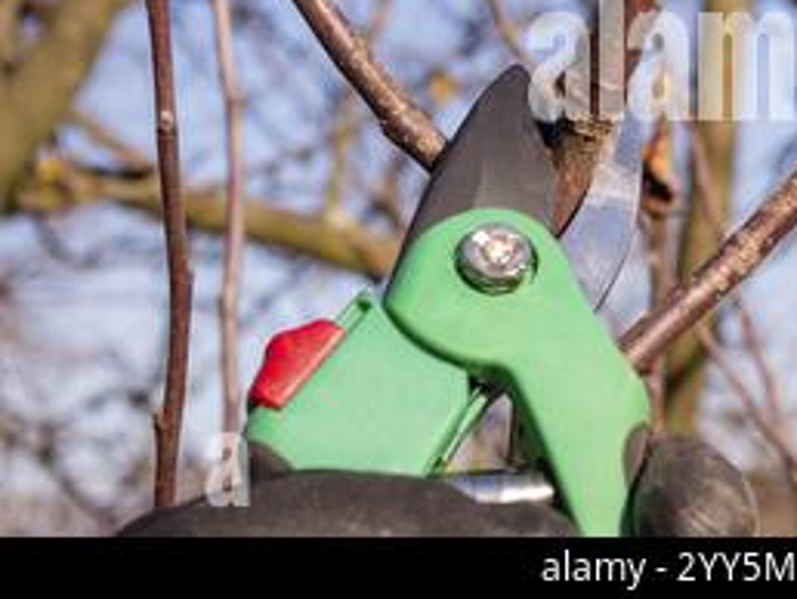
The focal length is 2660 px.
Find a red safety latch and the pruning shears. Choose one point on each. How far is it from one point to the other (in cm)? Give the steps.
Red safety latch: at (291, 362), depth ≈ 51.7 cm
Pruning shears: at (477, 328), depth ≈ 52.9 cm
Difference in the image plane ≈ 3.5 cm
Depth difference = 52.9 − 51.7 = 1.2 cm
Distance = √(difference in the image plane² + depth difference²) = √(3.5² + 1.2²) = 3.7 cm
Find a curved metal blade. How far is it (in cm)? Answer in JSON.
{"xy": [489, 162], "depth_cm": 55.0}
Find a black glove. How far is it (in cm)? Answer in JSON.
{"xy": [443, 511], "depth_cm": 47.4}
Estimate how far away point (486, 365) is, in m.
0.53
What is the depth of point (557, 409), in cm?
51.6
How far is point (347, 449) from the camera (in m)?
0.51
